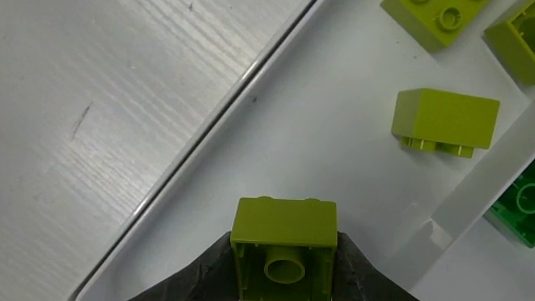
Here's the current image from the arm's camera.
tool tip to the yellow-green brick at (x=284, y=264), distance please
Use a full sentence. From the end effector fingertips to the yellow-green brick at (x=284, y=264) it is 1.5 centimetres.
